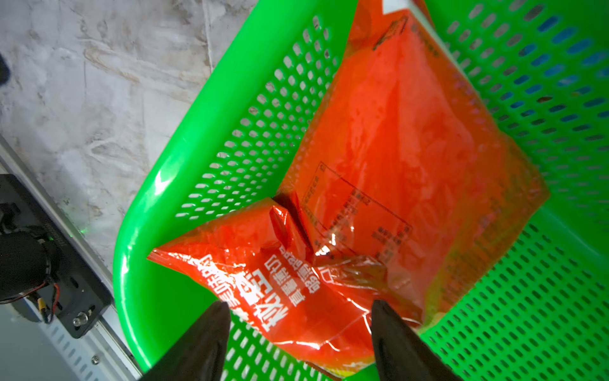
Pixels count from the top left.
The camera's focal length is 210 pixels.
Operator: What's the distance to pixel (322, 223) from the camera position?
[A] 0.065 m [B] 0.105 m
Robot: B
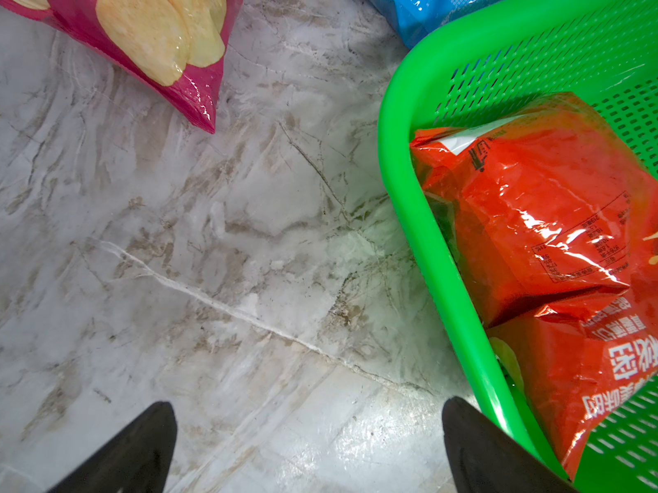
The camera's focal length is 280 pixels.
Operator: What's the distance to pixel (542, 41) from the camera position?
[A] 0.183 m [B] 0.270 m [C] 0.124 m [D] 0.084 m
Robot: A
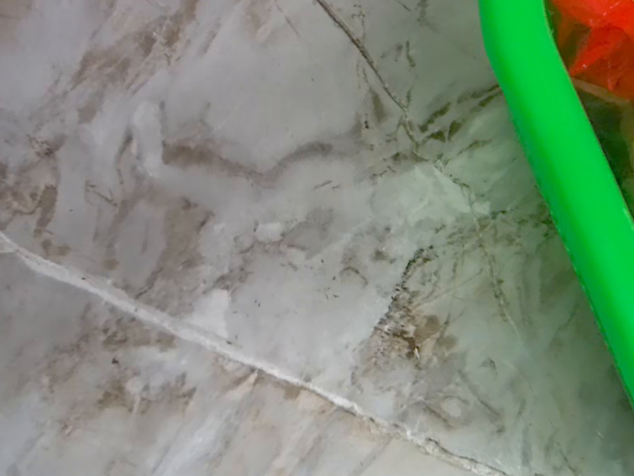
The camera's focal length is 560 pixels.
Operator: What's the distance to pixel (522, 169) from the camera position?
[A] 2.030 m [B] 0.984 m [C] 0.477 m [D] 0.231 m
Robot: D
